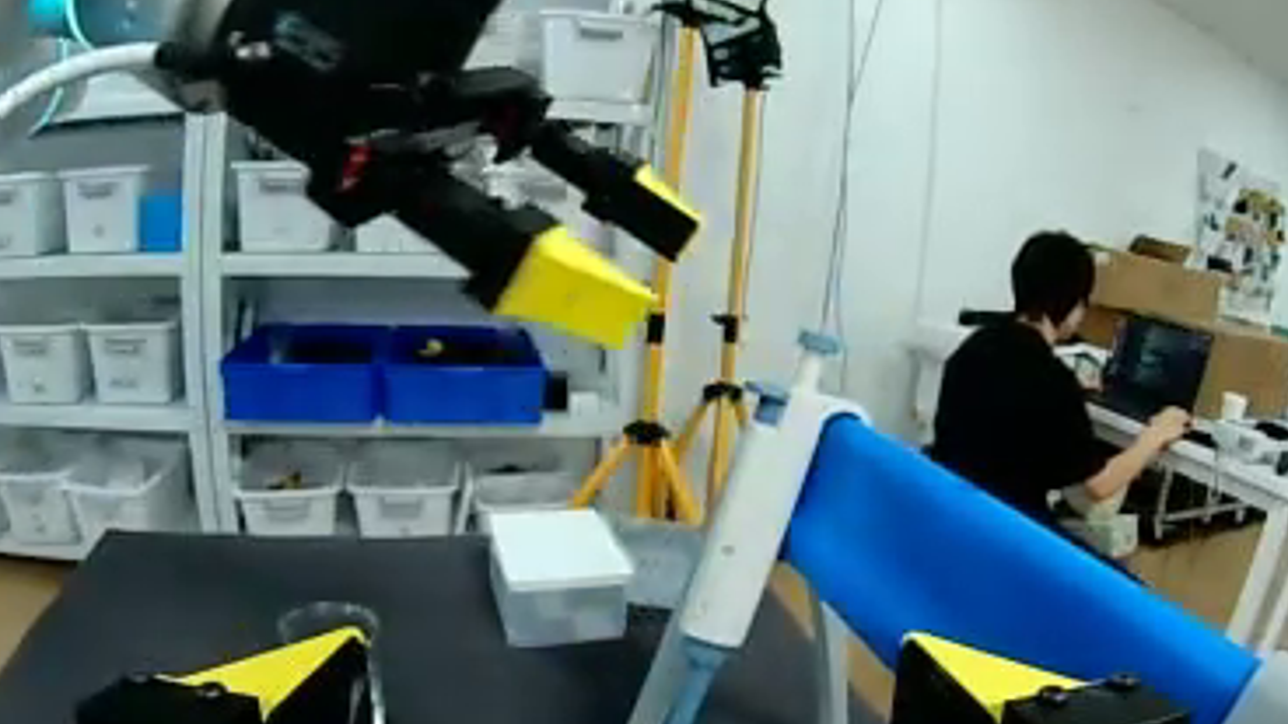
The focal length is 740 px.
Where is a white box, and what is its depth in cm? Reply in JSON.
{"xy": [558, 575], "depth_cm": 56.7}
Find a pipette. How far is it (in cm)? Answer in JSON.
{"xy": [729, 564], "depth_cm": 31.0}
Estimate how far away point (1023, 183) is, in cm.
279.5
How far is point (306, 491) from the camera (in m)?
1.85
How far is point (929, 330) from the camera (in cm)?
242.5
